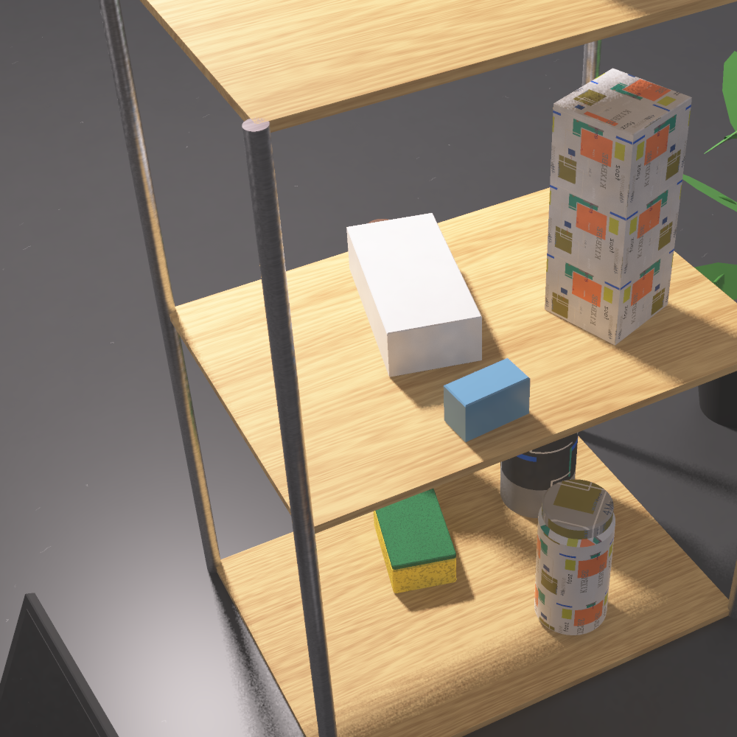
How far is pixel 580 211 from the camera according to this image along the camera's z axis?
1.00 metres

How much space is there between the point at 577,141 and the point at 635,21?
18.7 cm

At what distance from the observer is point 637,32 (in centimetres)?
217.7

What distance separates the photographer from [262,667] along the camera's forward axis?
1.23 metres

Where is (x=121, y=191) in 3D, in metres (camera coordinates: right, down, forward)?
(-0.350, -0.251, 1.879)

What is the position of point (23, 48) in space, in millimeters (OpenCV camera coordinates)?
(-584, -542, 2246)

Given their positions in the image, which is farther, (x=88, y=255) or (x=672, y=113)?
(x=88, y=255)

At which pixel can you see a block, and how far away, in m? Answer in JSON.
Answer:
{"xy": [486, 399], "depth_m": 0.959}

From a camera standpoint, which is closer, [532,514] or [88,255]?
[532,514]

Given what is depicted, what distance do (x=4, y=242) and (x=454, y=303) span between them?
3.127 ft

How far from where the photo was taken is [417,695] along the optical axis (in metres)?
1.19

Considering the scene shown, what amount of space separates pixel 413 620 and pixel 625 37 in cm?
125.5

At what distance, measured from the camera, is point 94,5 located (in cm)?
236.4

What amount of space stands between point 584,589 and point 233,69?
619mm

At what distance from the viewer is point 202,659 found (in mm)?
1238

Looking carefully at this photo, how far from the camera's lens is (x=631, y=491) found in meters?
1.38

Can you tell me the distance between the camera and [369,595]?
127.7 cm

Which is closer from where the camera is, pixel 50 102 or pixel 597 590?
pixel 597 590
